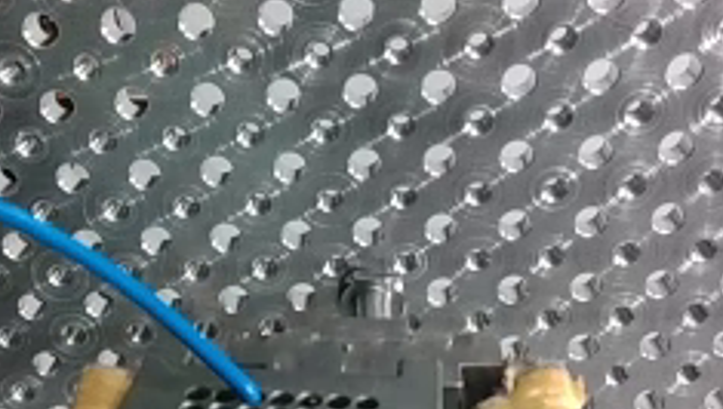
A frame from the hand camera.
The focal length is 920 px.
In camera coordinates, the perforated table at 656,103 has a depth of 0.244 m.
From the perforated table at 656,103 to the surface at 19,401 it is 0.203 m.
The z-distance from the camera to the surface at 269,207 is 0.255 m.
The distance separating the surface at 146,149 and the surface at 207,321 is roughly 0.055 m.
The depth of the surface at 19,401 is 0.279 m.
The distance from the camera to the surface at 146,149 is 0.246 m.
